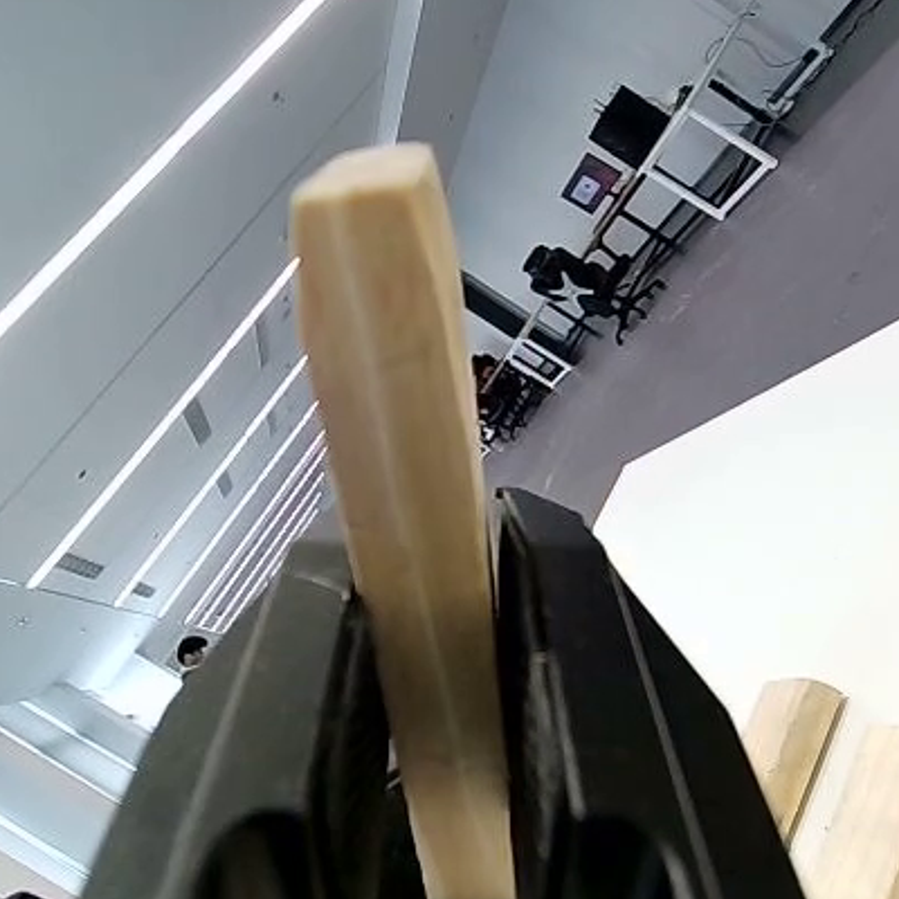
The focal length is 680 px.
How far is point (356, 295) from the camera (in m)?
0.061
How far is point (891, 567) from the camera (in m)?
0.341
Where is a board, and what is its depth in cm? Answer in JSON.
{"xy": [378, 275], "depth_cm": 6.0}
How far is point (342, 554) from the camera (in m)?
0.077
